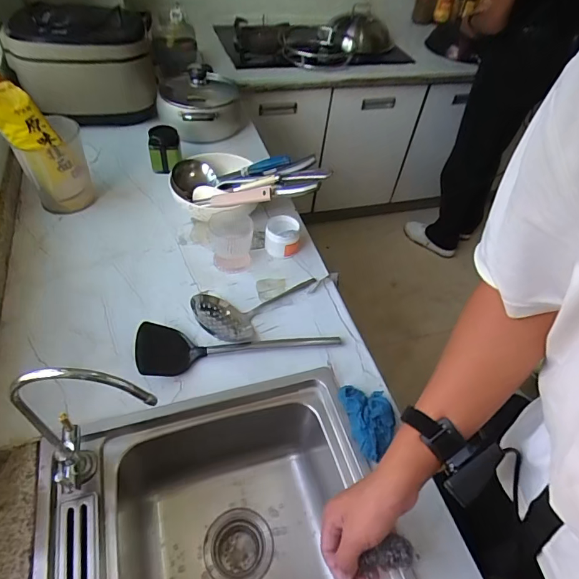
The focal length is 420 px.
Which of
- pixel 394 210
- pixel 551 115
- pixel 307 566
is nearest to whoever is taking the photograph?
pixel 551 115

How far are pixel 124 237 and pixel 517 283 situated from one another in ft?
2.387

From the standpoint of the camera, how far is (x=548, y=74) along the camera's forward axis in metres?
1.459

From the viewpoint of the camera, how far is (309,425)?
29.90 inches

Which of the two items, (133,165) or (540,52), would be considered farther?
(540,52)

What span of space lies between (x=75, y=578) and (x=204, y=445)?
262 mm

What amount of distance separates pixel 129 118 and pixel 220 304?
2.591ft

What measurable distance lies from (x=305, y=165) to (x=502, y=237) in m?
0.577

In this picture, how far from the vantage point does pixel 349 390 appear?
2.107 ft

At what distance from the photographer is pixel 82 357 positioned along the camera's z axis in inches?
27.05

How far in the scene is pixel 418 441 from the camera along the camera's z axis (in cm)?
44.8

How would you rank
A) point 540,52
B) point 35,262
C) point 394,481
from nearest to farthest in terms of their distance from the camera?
point 394,481 → point 35,262 → point 540,52

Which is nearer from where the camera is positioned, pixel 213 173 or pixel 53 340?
pixel 53 340

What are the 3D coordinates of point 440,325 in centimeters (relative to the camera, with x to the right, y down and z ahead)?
(64.4, 15.3, 178.6)

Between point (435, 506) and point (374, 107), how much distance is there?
144.0 cm

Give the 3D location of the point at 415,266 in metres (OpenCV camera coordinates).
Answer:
(0.582, -0.105, 1.943)

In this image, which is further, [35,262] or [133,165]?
[133,165]

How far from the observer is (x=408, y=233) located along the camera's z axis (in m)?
2.043

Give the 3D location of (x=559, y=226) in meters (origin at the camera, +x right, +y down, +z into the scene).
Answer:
(0.211, -0.049, 0.327)

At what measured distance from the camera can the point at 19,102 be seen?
74.5 cm

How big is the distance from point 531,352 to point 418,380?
1.266 meters

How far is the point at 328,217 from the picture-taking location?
1.980 metres

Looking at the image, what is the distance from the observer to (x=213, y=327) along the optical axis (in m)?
0.706
